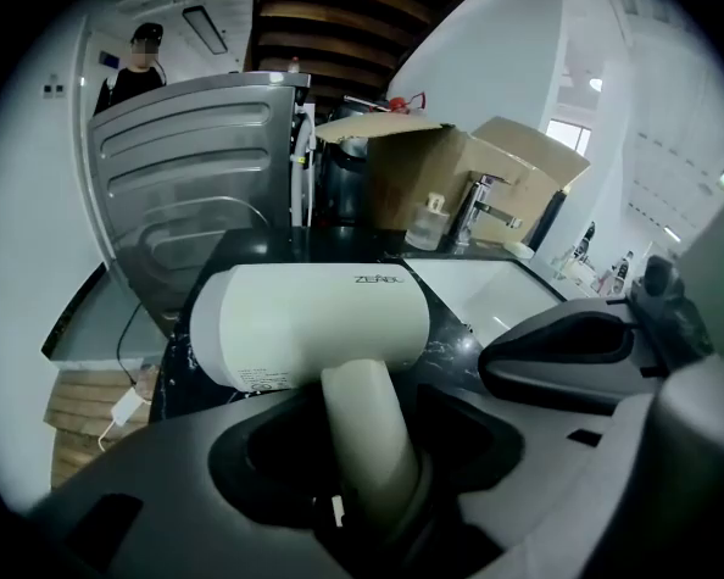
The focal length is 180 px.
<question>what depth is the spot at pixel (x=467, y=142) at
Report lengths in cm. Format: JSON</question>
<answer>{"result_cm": 28.4}</answer>
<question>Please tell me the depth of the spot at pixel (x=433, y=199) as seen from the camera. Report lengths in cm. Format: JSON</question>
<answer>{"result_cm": 29.6}</answer>
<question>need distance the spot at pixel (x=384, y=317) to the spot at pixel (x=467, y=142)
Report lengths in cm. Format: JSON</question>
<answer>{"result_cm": 42.4}</answer>
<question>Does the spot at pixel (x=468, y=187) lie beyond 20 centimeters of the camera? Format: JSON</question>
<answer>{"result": true}</answer>
